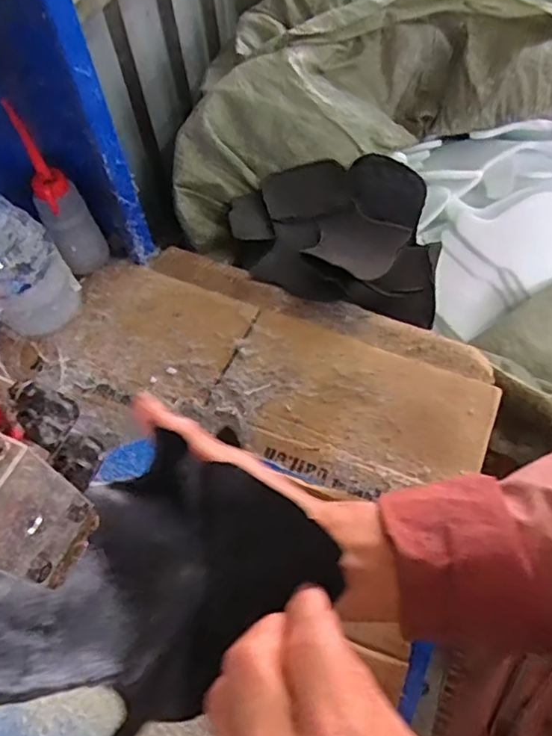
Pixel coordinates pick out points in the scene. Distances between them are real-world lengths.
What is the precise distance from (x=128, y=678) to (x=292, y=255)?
466 millimetres

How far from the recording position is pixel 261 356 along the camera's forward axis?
562mm

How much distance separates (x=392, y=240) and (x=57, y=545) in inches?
20.90

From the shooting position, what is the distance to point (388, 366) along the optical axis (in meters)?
0.554

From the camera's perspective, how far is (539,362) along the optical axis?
0.712 metres

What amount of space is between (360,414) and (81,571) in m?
0.304

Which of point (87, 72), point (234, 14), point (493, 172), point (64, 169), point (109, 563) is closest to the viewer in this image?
point (109, 563)

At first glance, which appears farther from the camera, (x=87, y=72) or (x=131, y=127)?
(x=131, y=127)

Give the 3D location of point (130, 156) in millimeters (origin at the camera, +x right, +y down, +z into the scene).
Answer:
(-204, -296, 822)

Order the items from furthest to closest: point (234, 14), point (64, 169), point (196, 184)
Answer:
point (234, 14) > point (196, 184) > point (64, 169)

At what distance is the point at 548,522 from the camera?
320 millimetres

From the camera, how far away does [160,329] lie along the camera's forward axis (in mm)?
585

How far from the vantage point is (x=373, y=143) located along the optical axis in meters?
0.707

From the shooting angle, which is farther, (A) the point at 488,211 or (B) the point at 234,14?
(B) the point at 234,14

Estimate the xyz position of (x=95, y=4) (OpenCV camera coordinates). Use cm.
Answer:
(-21.5, -43.5, 69.8)

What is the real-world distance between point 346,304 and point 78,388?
277 millimetres

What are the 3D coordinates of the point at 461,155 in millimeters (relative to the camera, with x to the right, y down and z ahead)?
(255, -291, 811)

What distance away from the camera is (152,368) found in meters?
0.566

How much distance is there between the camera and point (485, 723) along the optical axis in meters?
0.470

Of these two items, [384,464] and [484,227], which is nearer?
[384,464]

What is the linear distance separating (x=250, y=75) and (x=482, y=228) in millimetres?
337

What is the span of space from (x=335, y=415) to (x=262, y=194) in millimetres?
286

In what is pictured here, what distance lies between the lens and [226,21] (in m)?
0.903
